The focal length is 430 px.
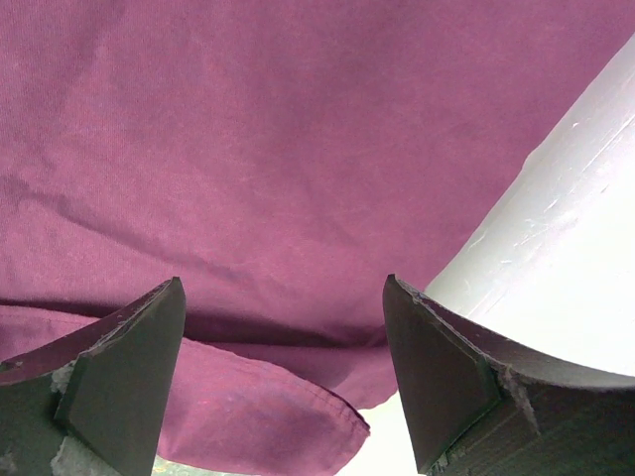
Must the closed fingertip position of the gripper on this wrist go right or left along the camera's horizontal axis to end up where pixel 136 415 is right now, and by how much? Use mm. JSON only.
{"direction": "left", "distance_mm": 30}

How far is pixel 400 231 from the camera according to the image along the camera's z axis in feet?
0.845

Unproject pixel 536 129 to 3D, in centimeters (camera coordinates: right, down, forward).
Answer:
(12.4, -6.2, 25.2)

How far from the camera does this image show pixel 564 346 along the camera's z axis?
0.254 metres

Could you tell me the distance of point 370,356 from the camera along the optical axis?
27.8cm

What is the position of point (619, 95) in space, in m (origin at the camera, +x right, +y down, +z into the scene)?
(0.188, -0.089, 0.280)

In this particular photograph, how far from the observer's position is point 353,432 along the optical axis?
9.36 inches

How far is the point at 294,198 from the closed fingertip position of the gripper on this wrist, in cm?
8.2

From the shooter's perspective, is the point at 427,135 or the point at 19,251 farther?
the point at 427,135

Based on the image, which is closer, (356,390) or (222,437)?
(222,437)

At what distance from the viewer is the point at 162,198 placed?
0.197 meters

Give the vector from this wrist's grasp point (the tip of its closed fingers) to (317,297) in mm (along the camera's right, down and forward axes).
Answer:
(11, 19, 112)

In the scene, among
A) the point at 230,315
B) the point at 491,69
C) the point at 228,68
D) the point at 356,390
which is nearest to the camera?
the point at 228,68

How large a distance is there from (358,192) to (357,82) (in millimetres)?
58

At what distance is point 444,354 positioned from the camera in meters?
0.094

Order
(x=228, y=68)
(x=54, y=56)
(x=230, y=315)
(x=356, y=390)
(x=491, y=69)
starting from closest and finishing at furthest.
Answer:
(x=54, y=56), (x=228, y=68), (x=491, y=69), (x=230, y=315), (x=356, y=390)

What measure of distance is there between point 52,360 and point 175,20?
0.138 meters

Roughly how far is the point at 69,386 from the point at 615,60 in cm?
33.6

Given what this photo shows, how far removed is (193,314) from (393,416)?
17.9 centimetres

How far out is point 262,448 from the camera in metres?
0.237

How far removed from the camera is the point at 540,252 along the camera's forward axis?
0.936ft

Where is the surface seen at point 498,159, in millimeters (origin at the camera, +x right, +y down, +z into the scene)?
(104, -45, 254)

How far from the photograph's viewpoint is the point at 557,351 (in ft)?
0.842

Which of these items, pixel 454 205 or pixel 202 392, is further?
pixel 454 205

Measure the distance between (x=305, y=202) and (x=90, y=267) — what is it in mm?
111

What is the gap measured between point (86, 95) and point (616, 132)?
298mm

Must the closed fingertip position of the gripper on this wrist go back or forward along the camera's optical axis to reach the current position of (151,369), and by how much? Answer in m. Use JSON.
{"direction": "back", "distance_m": 0.040}
